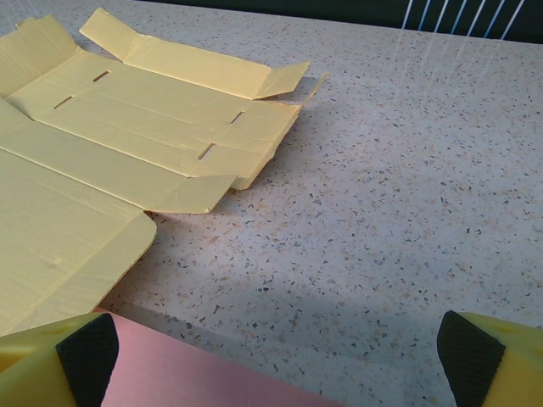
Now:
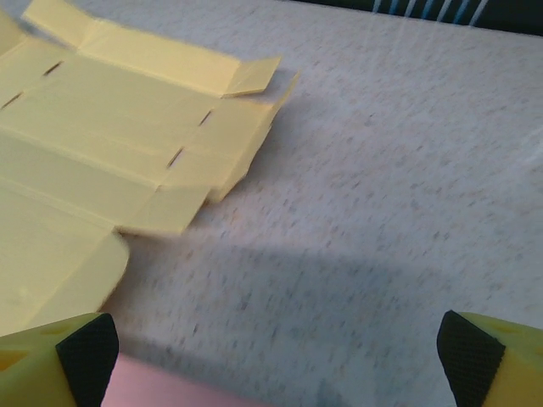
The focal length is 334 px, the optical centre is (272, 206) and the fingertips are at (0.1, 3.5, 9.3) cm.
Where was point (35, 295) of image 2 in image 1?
[69, 261]
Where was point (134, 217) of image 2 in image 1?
[163, 202]
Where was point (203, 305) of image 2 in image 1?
[225, 286]
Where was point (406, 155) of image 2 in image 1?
[435, 154]
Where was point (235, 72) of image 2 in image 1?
[265, 78]
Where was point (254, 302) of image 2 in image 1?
[277, 286]
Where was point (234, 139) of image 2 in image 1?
[262, 136]
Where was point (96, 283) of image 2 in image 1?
[123, 257]
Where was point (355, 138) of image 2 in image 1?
[383, 138]
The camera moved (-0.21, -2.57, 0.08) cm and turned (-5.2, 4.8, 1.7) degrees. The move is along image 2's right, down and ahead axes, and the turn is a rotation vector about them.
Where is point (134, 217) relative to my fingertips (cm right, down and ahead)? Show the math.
Same point in image 1: (163, 202)
Lens distortion: small
Corrected for the turn = (163, 202) rotated by (5.2, -4.8, -1.7) degrees = (130, 175)
Disparity in y = 175 - 217 = -42 px
Pixels from centre = 175 - 206 = -31 px
Depth = (focal length * move down - pixels from centre * move ahead) / disparity = (334 * (-2.57) - (-31) * 0.08) / (-42) = (-858.38 - (-2.48)) / (-42) = -855.9 / (-42) = 20.4 cm
Right of the camera = (x - centre x) * depth / focal length = (134 - 272) * 20.4 / 334 = -8.4 cm
Down from the camera = (y - centre y) * depth / focal length = (217 - 206) * 20.4 / 334 = 0.7 cm
From the fingertips = (right, down, depth) - fingertips = (-8.4, 0.7, 20.4) - (0.1, 3.5, 9.3) = (-8.5, -2.8, 11.1) cm
Between the fingers? no
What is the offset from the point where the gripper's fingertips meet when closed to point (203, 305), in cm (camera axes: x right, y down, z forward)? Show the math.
Same point in image 1: (225, 286)
Lens distortion: small
Corrected for the turn = (225, 286) rotated by (5.2, -4.8, -1.7) degrees = (199, 257)
Disparity in y = 257 - 305 = -48 px
Pixels from centre = 257 - 206 = 51 px
Depth = (focal length * move down - pixels from centre * move ahead) / disparity = (334 * (-2.57) - 51 * 0.08) / (-48) = (-858.38 - 4.08) / (-48) = -862.46 / (-48) = 18.0 cm
Right of the camera = (x - centre x) * depth / focal length = (203 - 272) * 18.0 / 334 = -3.7 cm
Down from the camera = (y - centre y) * depth / focal length = (305 - 206) * 18.0 / 334 = 5.3 cm
From the fingertips = (right, down, depth) - fingertips = (-3.7, 5.3, 18.0) - (0.1, 3.5, 9.3) = (-3.8, 1.8, 8.7) cm
Between the fingers? no
